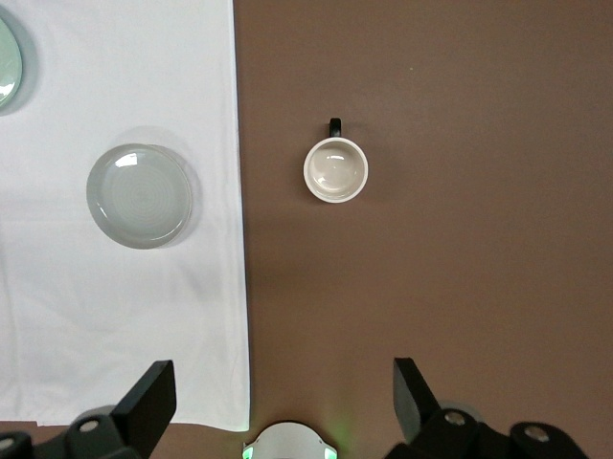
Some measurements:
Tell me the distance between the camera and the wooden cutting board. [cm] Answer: not in view
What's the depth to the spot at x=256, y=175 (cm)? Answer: 64.2 cm
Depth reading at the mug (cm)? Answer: 62.8 cm
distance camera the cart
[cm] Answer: cart not visible
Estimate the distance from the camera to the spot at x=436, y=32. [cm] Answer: 58.4 cm
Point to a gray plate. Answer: x=140, y=195
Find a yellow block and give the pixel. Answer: not visible
